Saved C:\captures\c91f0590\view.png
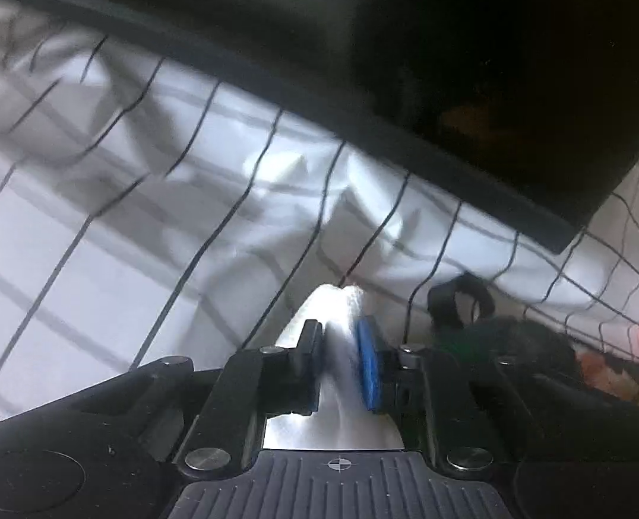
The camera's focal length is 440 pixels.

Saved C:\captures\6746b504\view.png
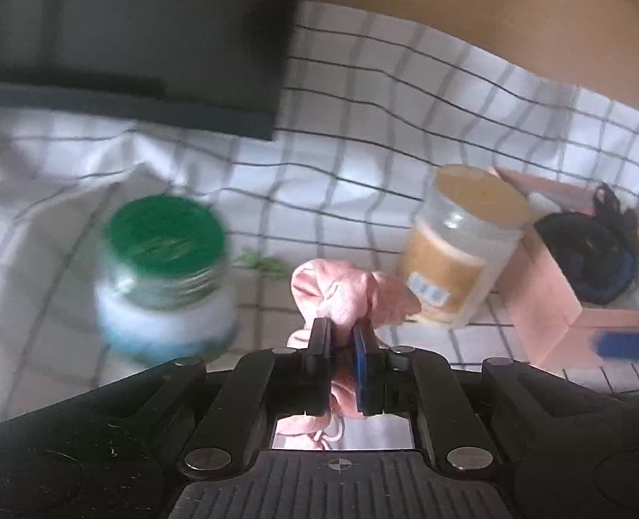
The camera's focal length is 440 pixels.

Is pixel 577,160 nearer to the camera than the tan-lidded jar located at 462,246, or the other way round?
The tan-lidded jar located at 462,246.
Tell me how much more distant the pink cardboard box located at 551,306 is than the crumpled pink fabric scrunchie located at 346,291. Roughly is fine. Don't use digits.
Six inches.
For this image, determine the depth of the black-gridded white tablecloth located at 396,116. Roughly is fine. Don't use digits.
Sixteen inches.
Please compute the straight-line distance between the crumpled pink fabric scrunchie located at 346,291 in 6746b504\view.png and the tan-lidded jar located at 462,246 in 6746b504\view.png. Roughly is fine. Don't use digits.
Six inches.
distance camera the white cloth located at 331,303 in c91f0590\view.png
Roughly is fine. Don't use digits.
Six inches.
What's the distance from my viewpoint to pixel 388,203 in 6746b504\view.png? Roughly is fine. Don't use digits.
Sixteen inches.
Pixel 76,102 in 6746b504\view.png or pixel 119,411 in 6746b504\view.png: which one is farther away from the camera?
Pixel 76,102 in 6746b504\view.png.
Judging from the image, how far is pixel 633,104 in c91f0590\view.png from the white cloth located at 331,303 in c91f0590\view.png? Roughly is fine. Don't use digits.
Six inches.
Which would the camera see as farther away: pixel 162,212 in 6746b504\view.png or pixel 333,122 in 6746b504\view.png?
Pixel 333,122 in 6746b504\view.png.
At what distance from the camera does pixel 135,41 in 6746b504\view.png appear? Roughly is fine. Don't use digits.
Ten inches.
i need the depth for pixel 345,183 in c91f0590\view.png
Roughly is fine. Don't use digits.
Ten inches.
